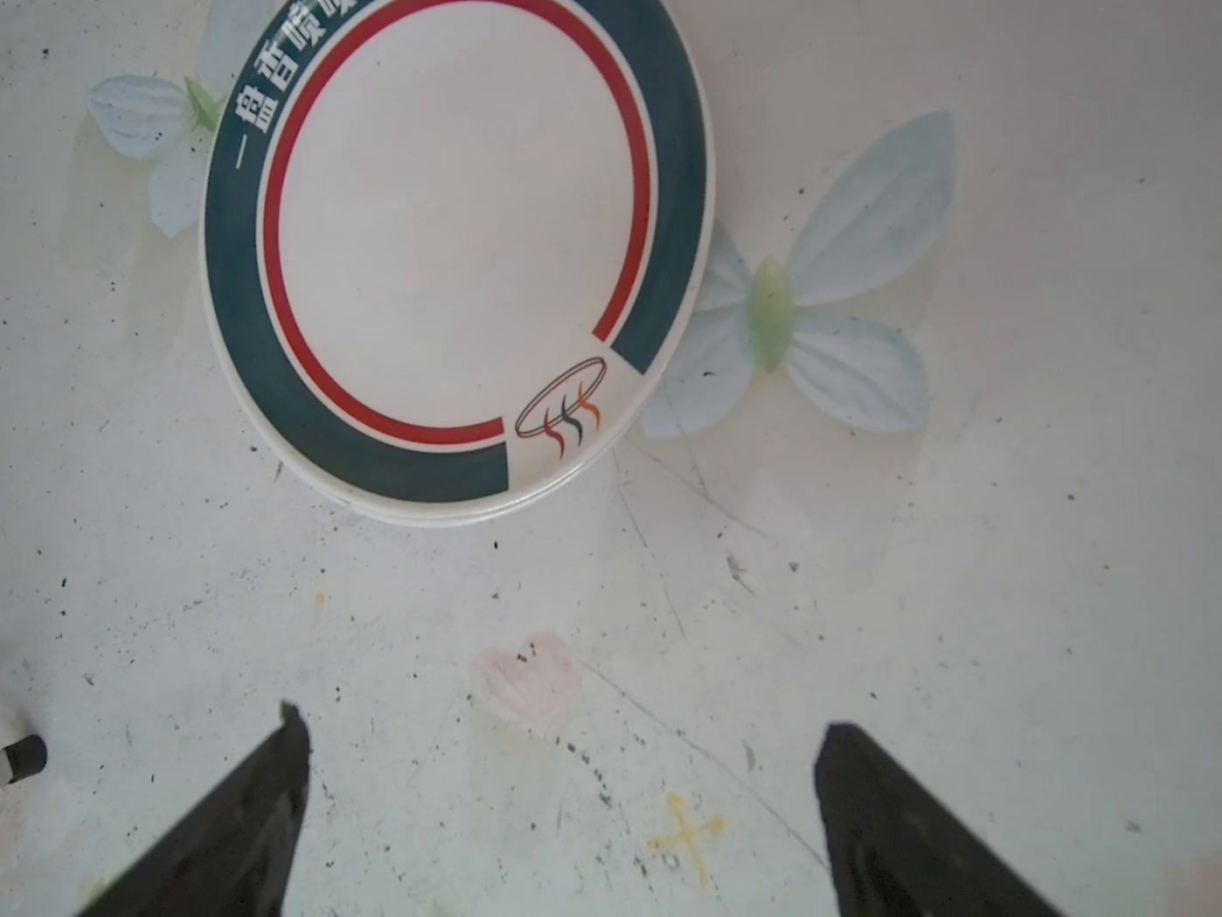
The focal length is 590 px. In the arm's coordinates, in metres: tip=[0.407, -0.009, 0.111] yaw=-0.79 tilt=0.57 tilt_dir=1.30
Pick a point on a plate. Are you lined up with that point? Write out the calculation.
Plate: pixel (461, 204)
Where the gripper would land: (652, 597)
Offset right in the image ≈ -0.065 m
Offset up in the image ≈ 0.125 m
Image right, in the arm's axes = (cos(yaw), sin(yaw)) = (cos(-0.79), sin(-0.79)) = (0.704, -0.710)
Image up, in the arm's axes = (-sin(yaw), cos(yaw)) = (0.710, 0.704)
Move = offset right * image right + offset up * image up = -0.065 * (0.704, -0.710) + 0.125 * (0.710, 0.704) = (0.043, 0.134) m
New position = tip + move = (0.407, -0.009) + (0.043, 0.134) = (0.450, 0.125) m
Distance to move = sqrt(0.043^2 + 0.134^2) = 0.141 m
Lined up (within 0.02 m)? 0.141 >= 0.02, so no
